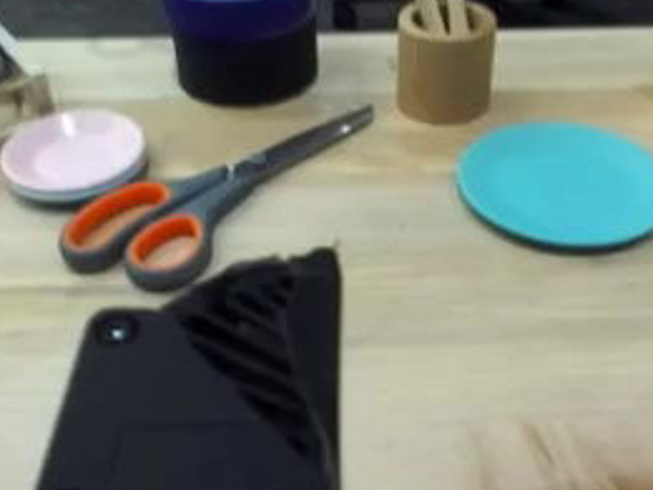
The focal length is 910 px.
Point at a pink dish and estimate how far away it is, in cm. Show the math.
Position in the image: (71, 152)
Endpoints: (1, 152), (141, 152)
Apparent size = 141 − 1 = 140 px
Real size ≈ 7.9 cm
Depth = focal length × real size ÷ apparent size = 910 × 7.9 ÷ 140 = 51.4 cm
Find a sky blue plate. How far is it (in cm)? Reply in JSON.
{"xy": [561, 182], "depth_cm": 50.5}
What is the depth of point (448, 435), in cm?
37.0
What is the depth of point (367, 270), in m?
0.453
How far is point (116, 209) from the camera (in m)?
0.486
